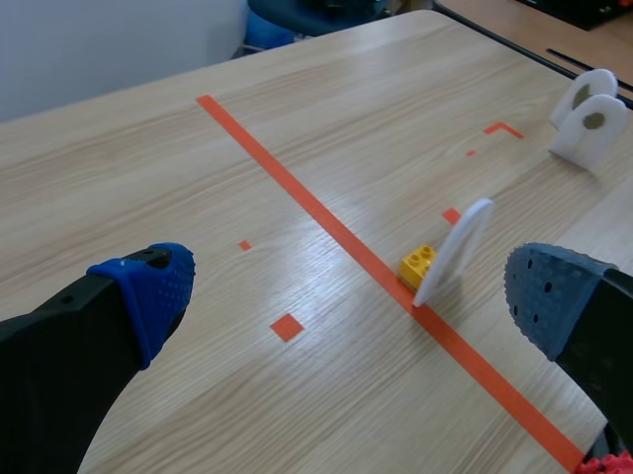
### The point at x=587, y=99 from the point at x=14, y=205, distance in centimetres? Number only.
64.4

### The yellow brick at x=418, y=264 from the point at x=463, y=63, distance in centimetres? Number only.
44.1

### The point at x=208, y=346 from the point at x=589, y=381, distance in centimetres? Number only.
26.0

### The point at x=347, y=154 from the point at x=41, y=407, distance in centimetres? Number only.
41.7

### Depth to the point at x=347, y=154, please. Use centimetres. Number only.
45.2

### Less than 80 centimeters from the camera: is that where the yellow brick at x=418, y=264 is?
yes

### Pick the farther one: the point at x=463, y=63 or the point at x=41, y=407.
point at x=463, y=63

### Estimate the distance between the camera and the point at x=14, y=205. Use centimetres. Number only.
35.9

